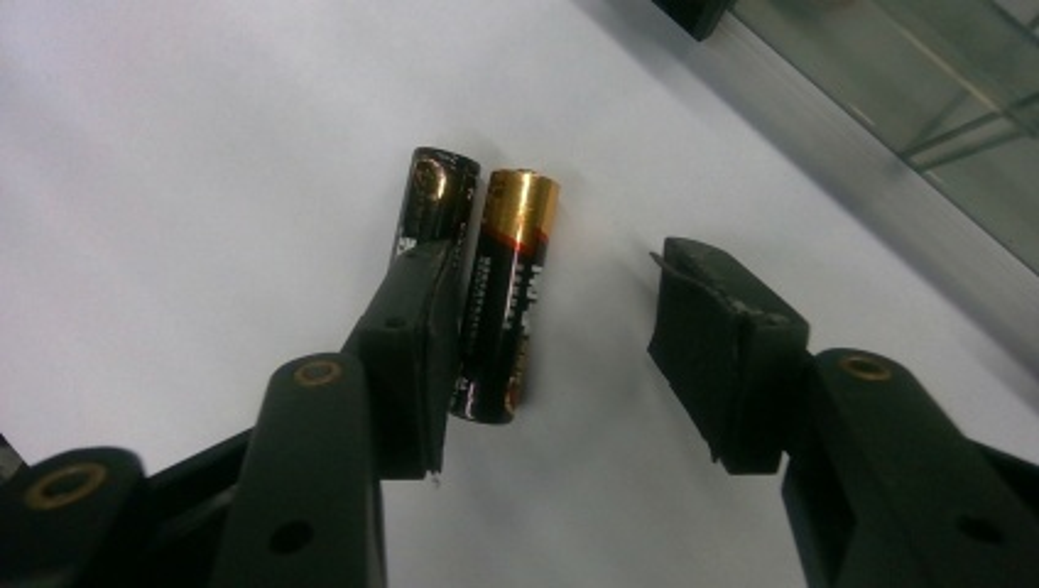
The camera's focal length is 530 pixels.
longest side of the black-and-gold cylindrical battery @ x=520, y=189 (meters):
0.047
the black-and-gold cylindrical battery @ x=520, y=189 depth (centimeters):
10.3
